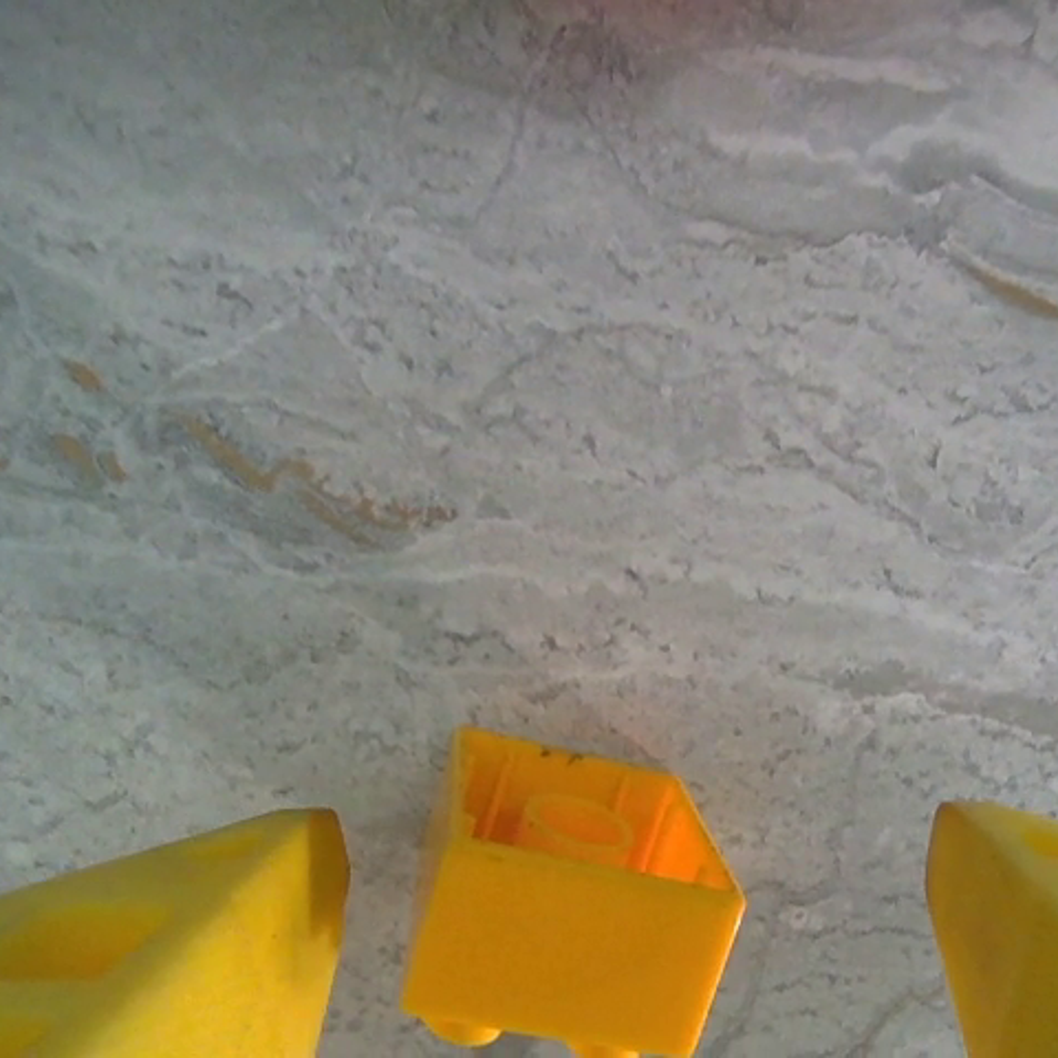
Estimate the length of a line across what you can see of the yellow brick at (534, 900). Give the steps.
True span ≈ 3.2 cm
Edge pixels: (424, 875), (732, 947)
Span in the image = √((732 - 424)² + (947 - 875)²) = 316 px
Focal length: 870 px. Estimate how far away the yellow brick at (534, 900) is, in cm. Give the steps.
Distance from the camera = focal length × true span / span in the image = 870 × 3.2 / 316 = 8.8 cm
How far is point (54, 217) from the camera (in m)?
0.097
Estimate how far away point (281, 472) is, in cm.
10.5
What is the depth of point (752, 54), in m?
0.107
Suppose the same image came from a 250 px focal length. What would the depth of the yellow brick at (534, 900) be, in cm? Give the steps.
Distance from the camera = focal length × true span / span in the image = 250 × 3.2 / 316 = 2.5 cm
